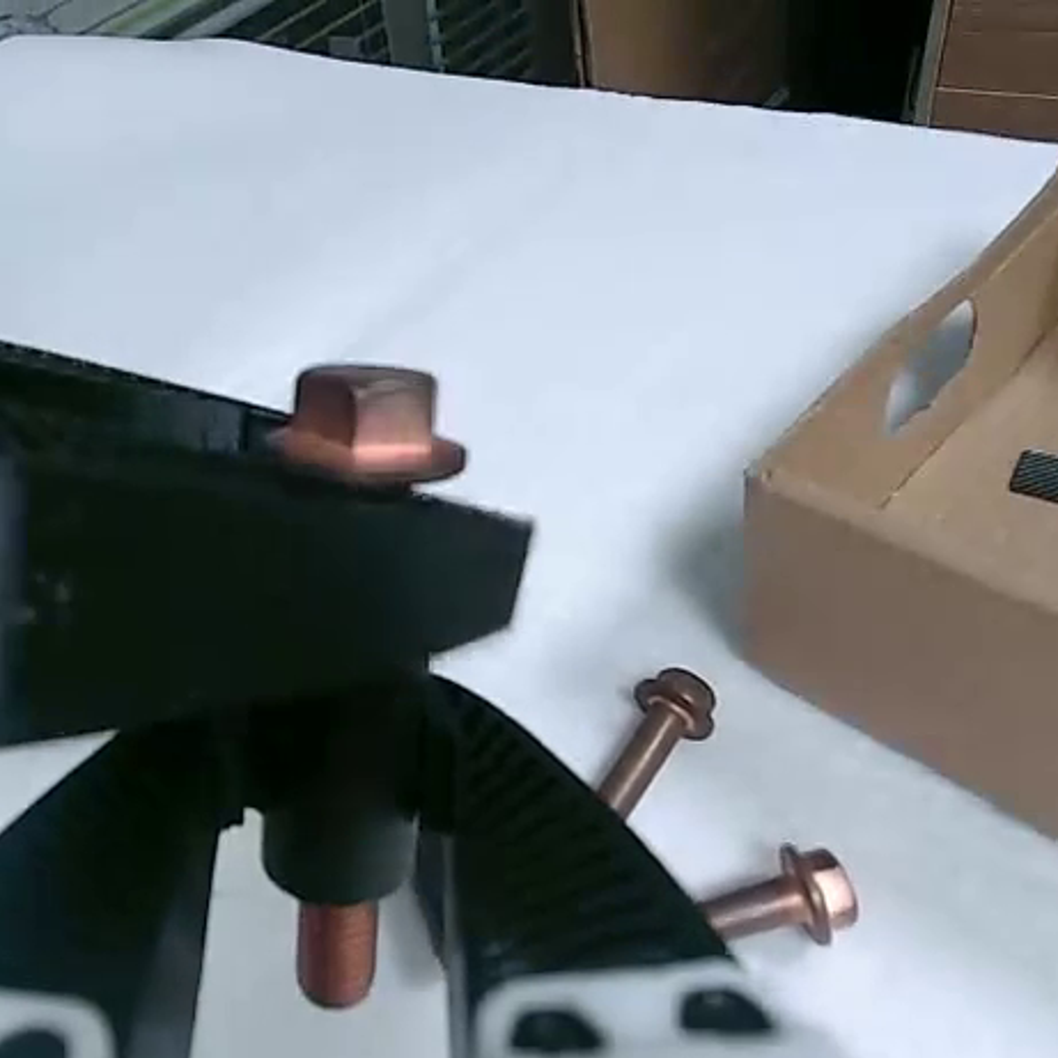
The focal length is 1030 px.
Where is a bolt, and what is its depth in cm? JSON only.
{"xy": [363, 423], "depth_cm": 9.8}
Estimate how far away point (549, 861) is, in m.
0.098
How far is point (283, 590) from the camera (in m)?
0.092
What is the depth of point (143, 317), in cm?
47.9
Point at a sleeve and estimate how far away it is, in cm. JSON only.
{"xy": [333, 827], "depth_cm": 12.5}
